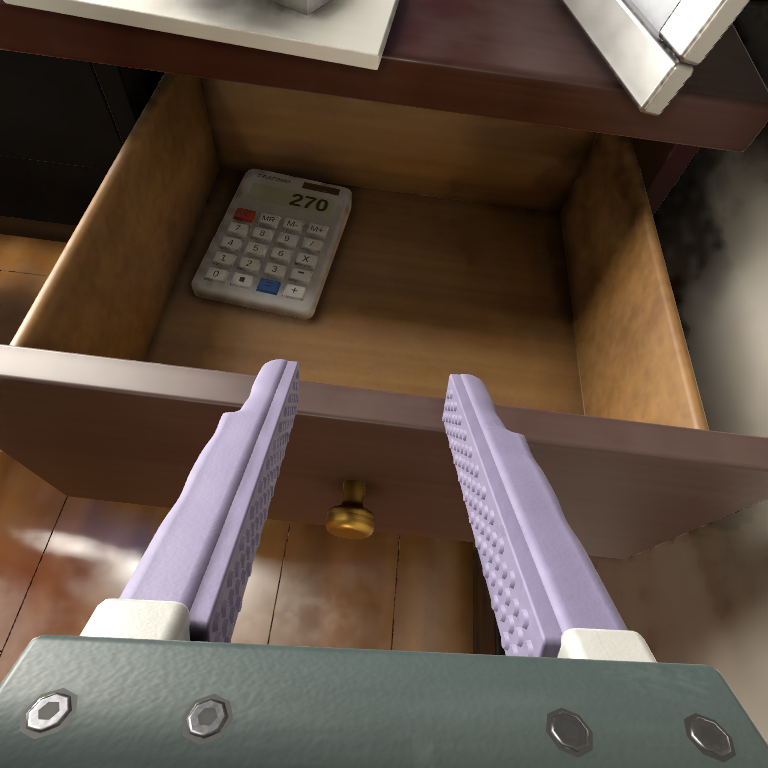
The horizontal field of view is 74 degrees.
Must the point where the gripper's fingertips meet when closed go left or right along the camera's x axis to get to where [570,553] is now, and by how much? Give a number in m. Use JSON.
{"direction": "right", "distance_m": 0.037}

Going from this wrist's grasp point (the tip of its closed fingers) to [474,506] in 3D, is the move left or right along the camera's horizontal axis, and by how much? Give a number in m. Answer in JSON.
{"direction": "right", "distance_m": 0.025}

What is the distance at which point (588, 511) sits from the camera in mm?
269

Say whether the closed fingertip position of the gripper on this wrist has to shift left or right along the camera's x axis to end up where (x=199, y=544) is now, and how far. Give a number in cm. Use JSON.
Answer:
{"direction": "left", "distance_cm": 2.7}

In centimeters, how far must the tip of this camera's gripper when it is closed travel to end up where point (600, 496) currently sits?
14.6

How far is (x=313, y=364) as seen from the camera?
391mm

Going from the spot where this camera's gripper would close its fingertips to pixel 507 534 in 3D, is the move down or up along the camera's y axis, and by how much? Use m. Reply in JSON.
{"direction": "down", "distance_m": 0.026}

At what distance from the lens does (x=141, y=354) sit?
37.5 cm

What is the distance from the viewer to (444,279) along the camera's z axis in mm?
447

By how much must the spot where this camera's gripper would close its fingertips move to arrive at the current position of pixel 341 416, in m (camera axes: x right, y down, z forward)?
(-0.013, 0.011, 0.034)

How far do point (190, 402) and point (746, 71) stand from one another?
0.364 m

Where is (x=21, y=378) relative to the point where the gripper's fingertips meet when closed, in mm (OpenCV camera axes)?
(-137, -4, 30)

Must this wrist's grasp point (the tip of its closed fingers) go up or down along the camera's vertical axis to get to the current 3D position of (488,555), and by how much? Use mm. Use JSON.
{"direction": "down", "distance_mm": 33}

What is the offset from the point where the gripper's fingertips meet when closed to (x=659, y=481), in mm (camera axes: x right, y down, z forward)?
(126, 41, 58)

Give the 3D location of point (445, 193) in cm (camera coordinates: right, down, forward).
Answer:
(6.0, -18.6, 49.6)

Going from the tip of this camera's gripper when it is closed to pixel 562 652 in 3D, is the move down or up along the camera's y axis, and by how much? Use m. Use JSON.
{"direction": "down", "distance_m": 0.038}

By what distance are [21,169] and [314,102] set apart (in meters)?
0.582

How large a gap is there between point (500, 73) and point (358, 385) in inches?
8.59

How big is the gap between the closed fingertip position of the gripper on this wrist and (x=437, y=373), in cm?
23.3

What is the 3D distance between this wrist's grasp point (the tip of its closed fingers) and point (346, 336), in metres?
0.244
